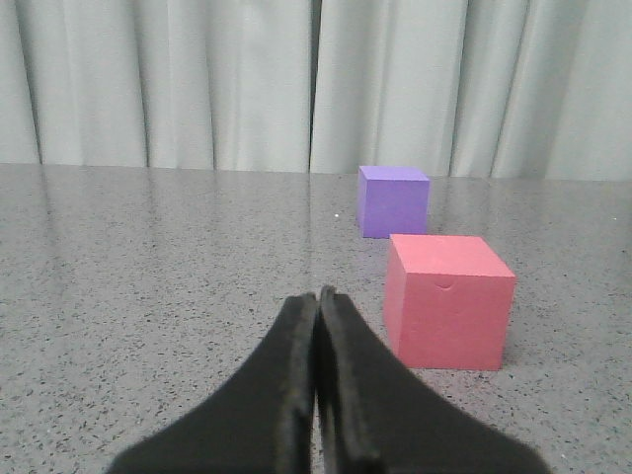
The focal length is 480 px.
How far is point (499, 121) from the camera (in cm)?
71.4
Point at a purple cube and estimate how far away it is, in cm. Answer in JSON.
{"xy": [393, 193], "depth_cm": 46.0}
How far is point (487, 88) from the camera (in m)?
0.692
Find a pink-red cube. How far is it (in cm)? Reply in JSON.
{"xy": [448, 296], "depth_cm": 26.4}
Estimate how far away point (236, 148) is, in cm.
72.8
